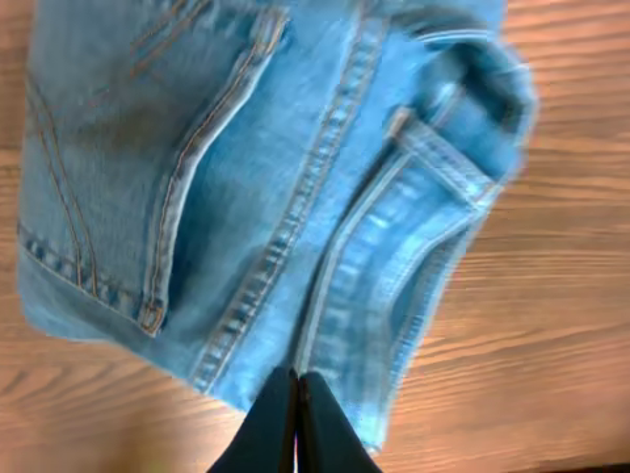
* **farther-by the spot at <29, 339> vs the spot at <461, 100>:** 0.12 meters
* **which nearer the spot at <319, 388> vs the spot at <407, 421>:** the spot at <319, 388>
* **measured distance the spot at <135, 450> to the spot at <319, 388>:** 0.34 meters
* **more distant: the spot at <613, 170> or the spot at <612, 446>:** the spot at <612, 446>
